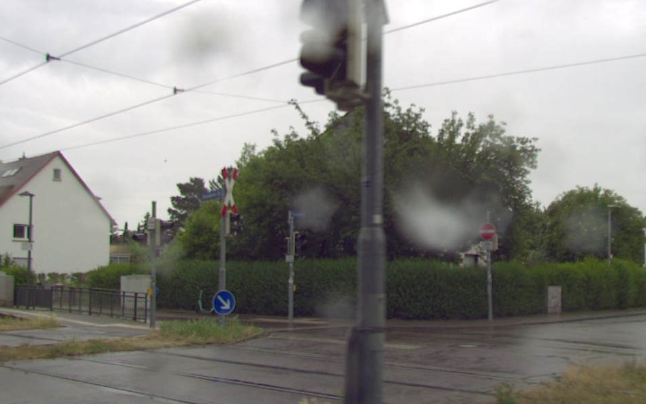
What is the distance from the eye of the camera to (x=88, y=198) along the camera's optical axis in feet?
206

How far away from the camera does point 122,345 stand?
13981 millimetres

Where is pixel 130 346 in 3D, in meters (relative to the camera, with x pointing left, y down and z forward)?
(3.95, 2.89, 13.94)

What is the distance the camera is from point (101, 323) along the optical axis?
21.6 meters

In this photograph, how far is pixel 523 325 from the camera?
24436mm

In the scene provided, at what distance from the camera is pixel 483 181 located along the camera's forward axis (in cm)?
2570

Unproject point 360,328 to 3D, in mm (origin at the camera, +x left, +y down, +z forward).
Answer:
(-1371, 4354, 23847)

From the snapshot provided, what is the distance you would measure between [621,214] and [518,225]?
12.5 meters

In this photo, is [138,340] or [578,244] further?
[578,244]

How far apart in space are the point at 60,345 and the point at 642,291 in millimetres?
27882

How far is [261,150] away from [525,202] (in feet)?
38.2

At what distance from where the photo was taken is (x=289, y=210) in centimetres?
2702

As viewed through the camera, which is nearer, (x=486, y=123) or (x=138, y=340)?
(x=138, y=340)

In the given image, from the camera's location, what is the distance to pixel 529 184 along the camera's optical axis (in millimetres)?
26611

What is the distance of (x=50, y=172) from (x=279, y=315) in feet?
133

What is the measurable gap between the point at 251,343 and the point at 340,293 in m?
9.46

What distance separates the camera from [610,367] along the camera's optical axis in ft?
32.0

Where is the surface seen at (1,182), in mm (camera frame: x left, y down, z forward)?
(28939, -1614, 62349)

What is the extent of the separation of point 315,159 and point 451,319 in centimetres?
753

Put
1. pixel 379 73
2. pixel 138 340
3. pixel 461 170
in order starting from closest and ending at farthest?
pixel 379 73, pixel 138 340, pixel 461 170

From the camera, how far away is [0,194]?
58.1 m

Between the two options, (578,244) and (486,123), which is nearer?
(486,123)

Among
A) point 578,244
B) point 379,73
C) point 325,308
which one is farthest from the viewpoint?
point 578,244
